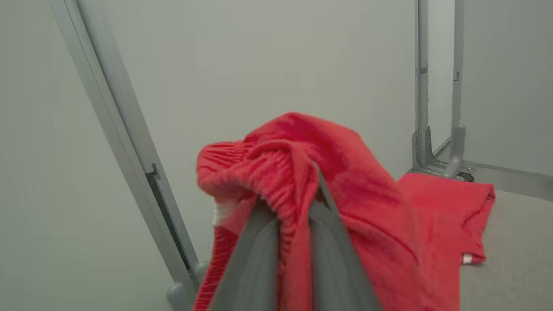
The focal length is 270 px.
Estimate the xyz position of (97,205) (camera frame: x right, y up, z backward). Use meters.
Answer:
(-0.306, -0.086, -0.475)

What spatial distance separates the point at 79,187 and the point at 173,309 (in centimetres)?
33.8

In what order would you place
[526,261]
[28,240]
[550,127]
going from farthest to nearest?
[550,127] > [28,240] > [526,261]

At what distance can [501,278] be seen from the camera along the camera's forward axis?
0.953 ft

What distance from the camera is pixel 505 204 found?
41.2cm

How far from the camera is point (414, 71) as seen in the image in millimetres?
964

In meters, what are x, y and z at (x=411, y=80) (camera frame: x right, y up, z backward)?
(0.519, 0.286, -0.972)

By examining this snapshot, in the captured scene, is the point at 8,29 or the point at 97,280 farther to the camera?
the point at 97,280

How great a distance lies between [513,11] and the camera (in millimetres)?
604

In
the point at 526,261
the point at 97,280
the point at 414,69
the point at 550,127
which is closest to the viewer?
the point at 526,261

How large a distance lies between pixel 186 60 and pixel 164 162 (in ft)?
0.654

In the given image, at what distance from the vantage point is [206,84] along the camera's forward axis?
54.7cm

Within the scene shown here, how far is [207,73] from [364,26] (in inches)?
20.07

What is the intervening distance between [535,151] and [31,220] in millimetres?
1172

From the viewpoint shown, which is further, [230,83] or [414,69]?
[414,69]

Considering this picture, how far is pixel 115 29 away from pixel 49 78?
0.122 m

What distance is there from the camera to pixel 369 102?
85.1 centimetres

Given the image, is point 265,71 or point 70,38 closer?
point 70,38

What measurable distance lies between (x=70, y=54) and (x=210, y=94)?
0.227 m

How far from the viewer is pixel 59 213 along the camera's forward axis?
1.464 ft

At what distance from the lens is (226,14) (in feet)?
1.763

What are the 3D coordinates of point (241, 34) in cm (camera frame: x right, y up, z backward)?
(-7.4, 25.6, -56.4)

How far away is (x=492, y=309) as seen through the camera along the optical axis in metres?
0.259
